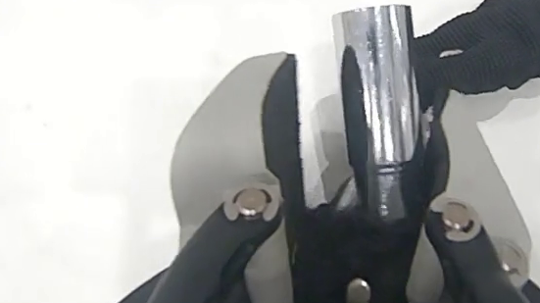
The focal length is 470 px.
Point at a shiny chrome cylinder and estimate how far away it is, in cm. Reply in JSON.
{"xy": [374, 38], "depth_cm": 10.8}
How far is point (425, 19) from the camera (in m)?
0.146
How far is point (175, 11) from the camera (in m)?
0.148
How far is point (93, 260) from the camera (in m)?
0.126
